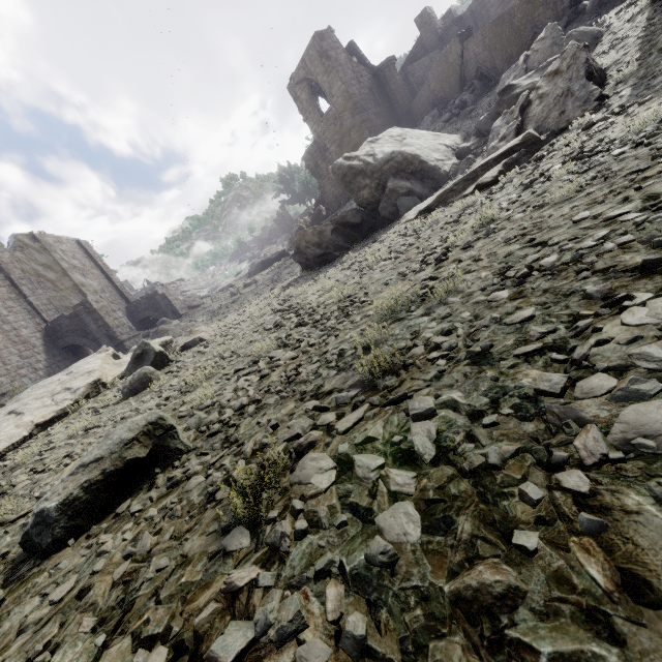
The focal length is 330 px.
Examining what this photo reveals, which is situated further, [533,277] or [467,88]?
[467,88]

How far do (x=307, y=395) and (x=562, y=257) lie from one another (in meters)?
2.12

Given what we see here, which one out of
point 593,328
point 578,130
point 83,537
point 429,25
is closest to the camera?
point 593,328

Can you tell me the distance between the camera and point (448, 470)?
125cm

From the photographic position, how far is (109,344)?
19.4 meters

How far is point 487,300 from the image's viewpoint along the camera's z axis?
2354 millimetres

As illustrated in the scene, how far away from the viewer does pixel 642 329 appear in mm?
1354

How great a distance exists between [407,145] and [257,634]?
15.4 m

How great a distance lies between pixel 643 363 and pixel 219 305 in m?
26.5

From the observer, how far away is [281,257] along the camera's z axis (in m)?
37.5

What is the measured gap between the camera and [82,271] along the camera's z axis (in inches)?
1016

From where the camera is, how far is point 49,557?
224cm

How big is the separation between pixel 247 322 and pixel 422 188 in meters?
8.65

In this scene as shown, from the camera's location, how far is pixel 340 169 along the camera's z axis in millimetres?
13414

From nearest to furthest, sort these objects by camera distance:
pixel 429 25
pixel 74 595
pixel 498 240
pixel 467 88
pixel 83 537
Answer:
pixel 74 595 < pixel 83 537 < pixel 498 240 < pixel 467 88 < pixel 429 25

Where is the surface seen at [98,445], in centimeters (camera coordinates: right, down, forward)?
(-183, 90, 261)

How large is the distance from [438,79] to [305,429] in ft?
88.1

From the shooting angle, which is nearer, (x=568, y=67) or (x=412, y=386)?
(x=412, y=386)

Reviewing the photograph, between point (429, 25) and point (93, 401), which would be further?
point (429, 25)

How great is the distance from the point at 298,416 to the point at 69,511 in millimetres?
1729

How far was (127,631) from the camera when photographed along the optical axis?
1332mm

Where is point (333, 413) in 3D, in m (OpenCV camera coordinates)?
(0.02, 0.52, 2.10)

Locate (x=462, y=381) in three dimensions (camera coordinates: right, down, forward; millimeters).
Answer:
(681, 259, 1709)
